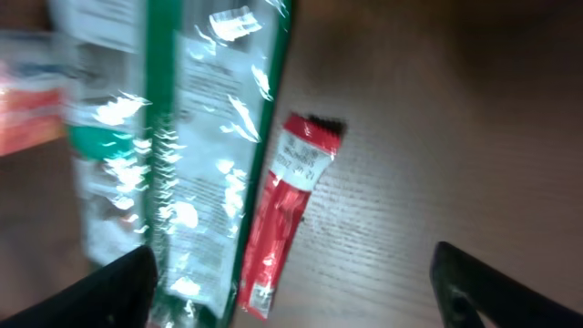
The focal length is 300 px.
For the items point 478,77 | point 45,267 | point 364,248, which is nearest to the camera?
point 478,77

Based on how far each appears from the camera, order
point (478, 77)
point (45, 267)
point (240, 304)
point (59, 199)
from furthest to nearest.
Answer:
point (45, 267) > point (59, 199) > point (240, 304) > point (478, 77)

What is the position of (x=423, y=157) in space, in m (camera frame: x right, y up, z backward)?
(0.069, 0.003, -0.151)

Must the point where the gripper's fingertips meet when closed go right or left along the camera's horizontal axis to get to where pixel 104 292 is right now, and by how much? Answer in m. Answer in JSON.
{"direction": "left", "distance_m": 0.043}

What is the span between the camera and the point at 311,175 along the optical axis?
0.527 ft

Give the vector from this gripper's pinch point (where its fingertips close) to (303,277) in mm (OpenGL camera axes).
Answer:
(11, -44, -109)

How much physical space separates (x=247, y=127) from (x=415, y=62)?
91mm

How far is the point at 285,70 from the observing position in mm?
157

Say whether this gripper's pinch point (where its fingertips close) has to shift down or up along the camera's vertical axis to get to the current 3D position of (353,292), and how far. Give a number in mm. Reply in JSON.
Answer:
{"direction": "down", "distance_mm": 51}

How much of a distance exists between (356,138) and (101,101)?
14.7cm

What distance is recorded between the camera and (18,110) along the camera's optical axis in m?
0.175

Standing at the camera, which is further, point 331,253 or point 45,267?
point 45,267

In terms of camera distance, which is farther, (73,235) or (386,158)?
(73,235)

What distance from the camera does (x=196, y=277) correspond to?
220 millimetres

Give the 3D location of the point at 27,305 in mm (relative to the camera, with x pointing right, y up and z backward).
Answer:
(-310, -170, -348)

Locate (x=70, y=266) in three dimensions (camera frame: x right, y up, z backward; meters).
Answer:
(-0.217, -0.103, -0.290)

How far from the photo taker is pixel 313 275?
0.658 ft

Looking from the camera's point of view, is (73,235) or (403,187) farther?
(73,235)

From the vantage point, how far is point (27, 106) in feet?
0.583

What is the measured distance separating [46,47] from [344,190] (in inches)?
7.75

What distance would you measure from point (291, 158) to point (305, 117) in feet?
0.079

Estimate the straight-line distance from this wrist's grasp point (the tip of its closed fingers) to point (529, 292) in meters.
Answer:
0.061

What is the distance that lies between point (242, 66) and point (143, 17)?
5.6 centimetres

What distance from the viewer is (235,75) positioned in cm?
15.3

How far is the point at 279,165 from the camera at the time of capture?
166 mm

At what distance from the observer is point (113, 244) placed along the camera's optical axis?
0.226 metres

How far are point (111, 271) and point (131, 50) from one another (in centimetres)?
12.6
